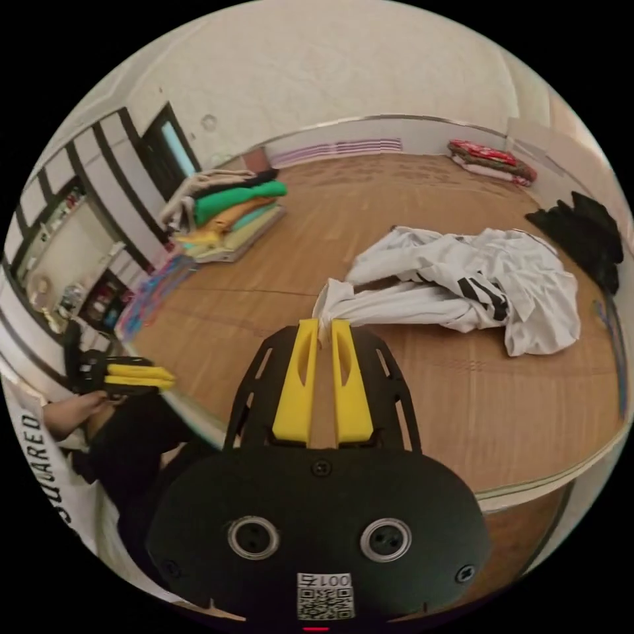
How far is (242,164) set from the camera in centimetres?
124.4

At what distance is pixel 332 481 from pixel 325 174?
4.524 ft

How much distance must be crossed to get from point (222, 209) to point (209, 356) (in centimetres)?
38.3

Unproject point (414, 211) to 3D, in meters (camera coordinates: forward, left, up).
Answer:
(0.503, -0.323, 0.371)

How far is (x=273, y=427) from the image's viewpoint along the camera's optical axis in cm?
6.0

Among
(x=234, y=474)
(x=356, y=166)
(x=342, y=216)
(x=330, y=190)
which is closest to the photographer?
(x=234, y=474)

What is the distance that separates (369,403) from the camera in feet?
0.223

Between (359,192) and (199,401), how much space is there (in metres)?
0.903

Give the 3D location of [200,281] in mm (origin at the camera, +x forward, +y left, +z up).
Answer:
(552, 403, 139)

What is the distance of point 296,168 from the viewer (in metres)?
1.351

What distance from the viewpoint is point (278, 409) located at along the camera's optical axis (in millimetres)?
66

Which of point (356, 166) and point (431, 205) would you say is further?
point (356, 166)

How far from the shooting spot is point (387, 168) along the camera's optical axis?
2.861 feet

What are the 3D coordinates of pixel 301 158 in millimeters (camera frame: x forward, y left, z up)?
(1408, 162, 1631)

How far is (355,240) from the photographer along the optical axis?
46.3 centimetres

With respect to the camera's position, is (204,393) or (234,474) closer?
(234,474)

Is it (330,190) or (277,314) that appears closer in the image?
(277,314)

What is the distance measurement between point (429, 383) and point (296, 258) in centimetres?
41.6

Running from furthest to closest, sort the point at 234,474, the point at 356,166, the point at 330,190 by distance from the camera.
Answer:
the point at 356,166, the point at 330,190, the point at 234,474

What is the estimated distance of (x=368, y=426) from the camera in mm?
60

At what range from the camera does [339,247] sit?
458mm

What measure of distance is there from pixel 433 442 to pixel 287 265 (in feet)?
1.555

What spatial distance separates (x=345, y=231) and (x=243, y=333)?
15.57 inches
